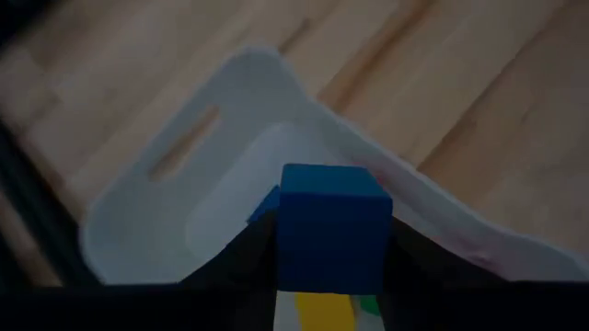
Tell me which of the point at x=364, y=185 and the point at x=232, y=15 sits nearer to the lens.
point at x=364, y=185
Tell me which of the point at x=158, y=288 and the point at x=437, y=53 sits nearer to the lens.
point at x=158, y=288
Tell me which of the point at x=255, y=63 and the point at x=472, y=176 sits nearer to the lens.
point at x=472, y=176
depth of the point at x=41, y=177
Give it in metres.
0.259
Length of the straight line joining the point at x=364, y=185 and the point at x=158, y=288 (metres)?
0.064
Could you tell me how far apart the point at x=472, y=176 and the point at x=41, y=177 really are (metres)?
0.349
